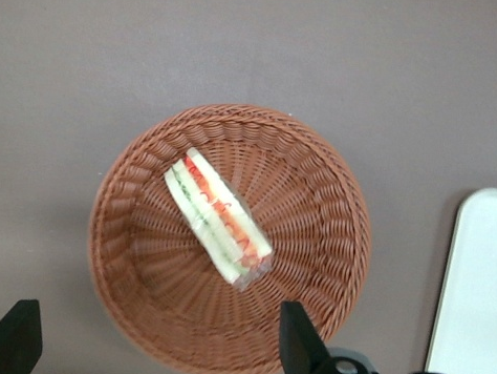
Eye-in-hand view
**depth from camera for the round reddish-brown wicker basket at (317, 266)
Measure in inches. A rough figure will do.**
Approx. 18 in

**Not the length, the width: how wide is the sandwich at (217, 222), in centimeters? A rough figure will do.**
Approx. 5 cm

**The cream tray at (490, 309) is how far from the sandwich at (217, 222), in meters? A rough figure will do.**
Approx. 0.36 m

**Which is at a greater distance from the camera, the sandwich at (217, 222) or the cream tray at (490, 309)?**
The cream tray

